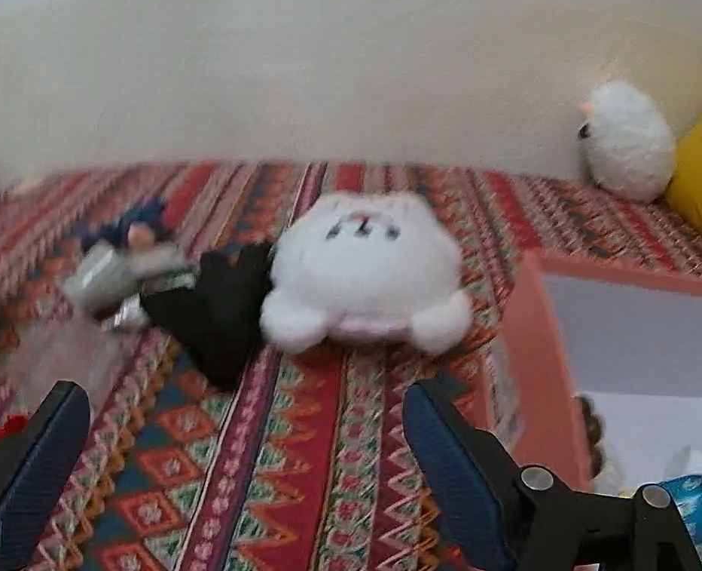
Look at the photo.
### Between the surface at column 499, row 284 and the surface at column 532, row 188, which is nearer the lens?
The surface at column 499, row 284.

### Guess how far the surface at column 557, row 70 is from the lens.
Approximately 625 mm.

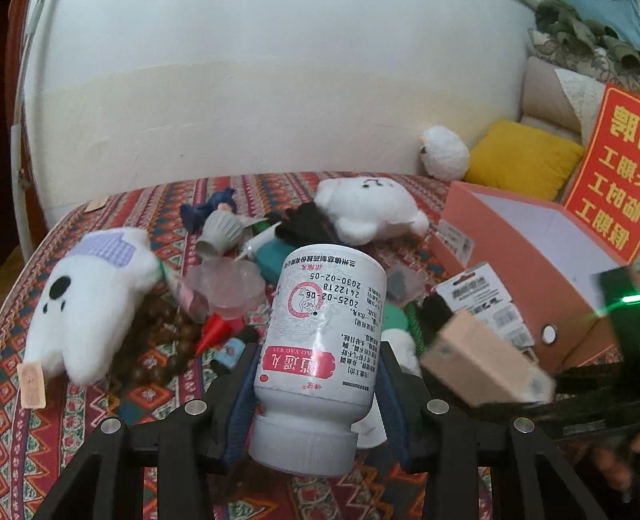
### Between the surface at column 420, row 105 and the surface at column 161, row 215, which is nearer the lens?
The surface at column 161, row 215.

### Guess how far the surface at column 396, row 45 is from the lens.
Approximately 666 mm.

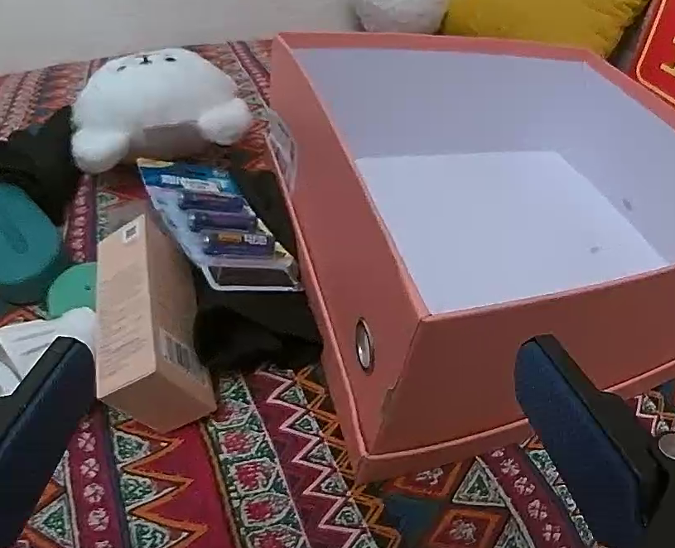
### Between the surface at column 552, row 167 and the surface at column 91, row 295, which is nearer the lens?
The surface at column 91, row 295.

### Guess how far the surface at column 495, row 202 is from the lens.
Approximately 453 mm.

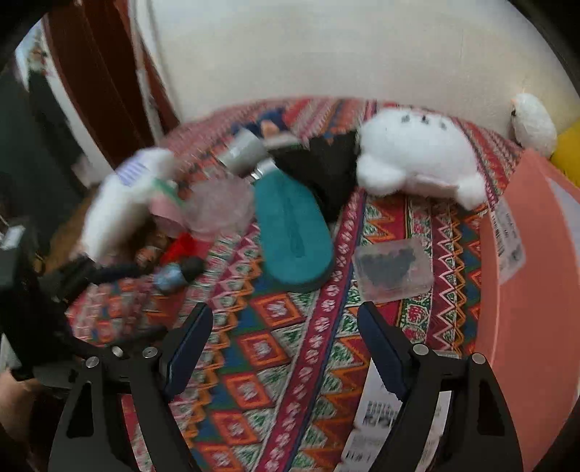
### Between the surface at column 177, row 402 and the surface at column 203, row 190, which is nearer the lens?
The surface at column 177, row 402.

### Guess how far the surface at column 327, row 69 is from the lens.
Approximately 473 mm.

